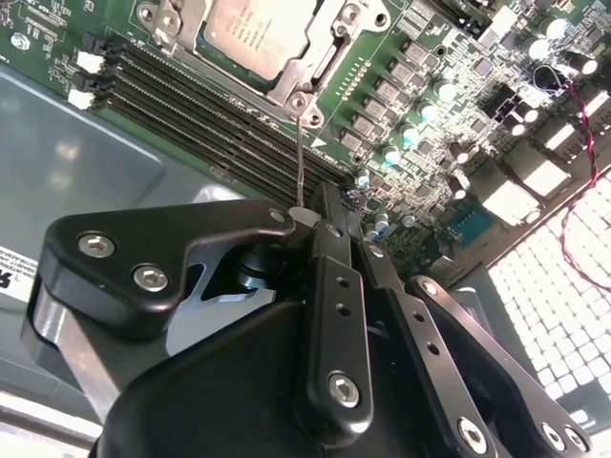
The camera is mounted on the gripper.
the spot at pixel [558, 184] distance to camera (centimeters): 17.9
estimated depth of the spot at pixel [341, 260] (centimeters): 10.8
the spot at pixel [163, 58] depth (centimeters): 18.7
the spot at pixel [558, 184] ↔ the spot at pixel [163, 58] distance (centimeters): 20.2
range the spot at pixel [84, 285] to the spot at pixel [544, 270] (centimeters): 18.1
